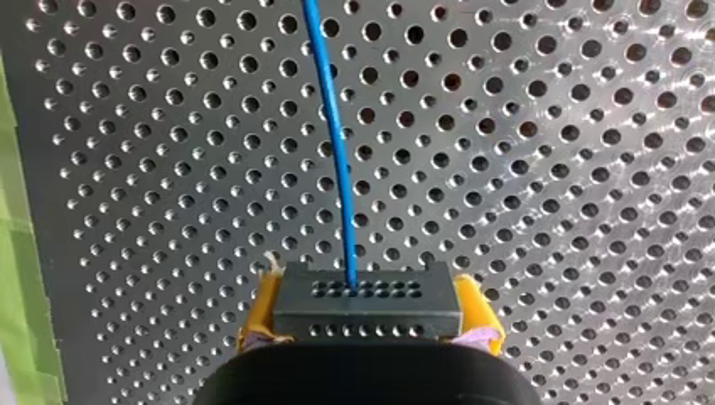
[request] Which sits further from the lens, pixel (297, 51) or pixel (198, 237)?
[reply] Pixel (198, 237)
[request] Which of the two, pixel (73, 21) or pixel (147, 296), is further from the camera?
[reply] Pixel (147, 296)
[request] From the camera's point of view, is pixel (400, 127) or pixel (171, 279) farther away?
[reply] Pixel (171, 279)
